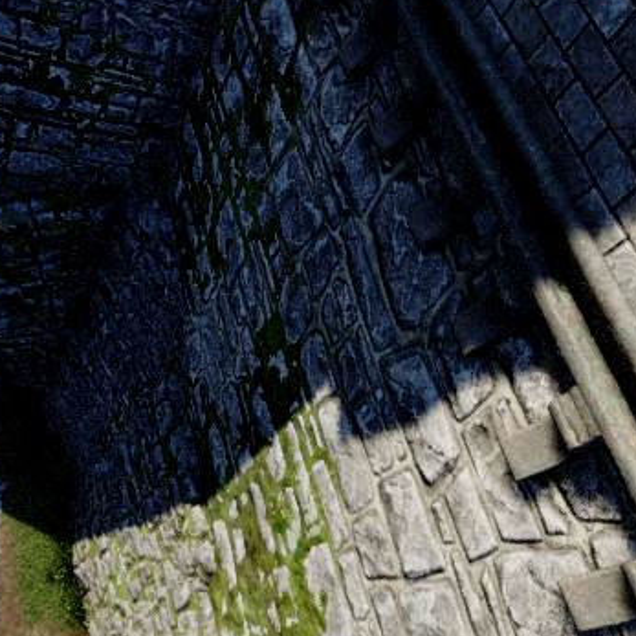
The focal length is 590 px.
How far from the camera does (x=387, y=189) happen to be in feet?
18.5

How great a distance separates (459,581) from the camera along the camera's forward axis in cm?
456

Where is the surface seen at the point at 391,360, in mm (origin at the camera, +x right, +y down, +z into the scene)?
(668, 421, 5450)

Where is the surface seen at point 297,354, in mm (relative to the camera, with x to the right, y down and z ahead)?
(-245, 467, 6881)

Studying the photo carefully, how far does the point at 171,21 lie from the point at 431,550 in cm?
813

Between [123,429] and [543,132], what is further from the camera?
[123,429]

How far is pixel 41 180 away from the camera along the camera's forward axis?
34.9 ft

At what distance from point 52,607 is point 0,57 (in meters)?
10.5

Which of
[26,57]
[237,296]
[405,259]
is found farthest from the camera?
[26,57]

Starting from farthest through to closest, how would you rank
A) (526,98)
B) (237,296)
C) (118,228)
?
(118,228)
(237,296)
(526,98)

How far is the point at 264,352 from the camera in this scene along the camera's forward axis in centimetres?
759

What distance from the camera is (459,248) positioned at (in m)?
4.84

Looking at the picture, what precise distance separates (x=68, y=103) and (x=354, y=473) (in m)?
7.51

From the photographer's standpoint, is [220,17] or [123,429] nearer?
[220,17]

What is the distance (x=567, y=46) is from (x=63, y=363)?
12.2 m

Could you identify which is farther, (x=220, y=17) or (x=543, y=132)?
(x=220, y=17)

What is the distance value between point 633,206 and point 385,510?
3.39 m

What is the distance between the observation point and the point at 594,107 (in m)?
3.40

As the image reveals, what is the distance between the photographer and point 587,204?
11.1ft

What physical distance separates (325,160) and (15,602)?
37.3 ft

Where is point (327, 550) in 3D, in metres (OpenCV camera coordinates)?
(0.10, 2.60, 6.18)

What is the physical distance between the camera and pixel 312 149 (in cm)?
678

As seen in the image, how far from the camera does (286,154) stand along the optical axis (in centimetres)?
726
